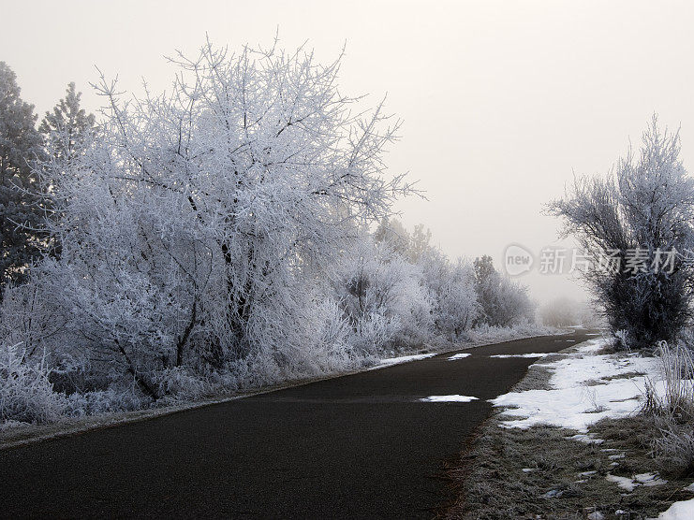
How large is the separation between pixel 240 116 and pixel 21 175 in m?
19.0

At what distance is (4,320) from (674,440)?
14318mm

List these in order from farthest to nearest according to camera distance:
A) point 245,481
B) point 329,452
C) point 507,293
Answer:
point 507,293 > point 329,452 > point 245,481

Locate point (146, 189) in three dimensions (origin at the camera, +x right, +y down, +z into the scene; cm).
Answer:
(-470, -166, 1244)

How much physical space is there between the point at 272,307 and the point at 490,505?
9.66 metres

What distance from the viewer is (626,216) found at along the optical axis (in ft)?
61.1

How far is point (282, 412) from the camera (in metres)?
8.57

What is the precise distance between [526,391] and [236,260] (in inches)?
279

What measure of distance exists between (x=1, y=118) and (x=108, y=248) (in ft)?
65.5

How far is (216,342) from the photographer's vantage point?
42.0 feet

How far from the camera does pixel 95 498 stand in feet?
13.9

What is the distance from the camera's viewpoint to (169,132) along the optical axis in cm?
1244

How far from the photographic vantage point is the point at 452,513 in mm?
3951

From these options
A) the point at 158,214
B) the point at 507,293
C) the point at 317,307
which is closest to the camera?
the point at 158,214

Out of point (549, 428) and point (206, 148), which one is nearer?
point (549, 428)

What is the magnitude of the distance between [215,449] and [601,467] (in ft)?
13.1

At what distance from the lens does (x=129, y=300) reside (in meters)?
10.5

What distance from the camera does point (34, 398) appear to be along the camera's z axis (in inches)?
340

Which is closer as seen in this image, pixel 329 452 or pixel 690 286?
pixel 329 452

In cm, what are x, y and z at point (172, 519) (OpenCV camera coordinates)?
(-122, 183, 373)

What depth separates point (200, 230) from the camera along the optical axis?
1179cm

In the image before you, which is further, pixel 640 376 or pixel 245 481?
pixel 640 376

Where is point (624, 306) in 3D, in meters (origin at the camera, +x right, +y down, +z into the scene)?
(9.60, 1.61, 18.68)
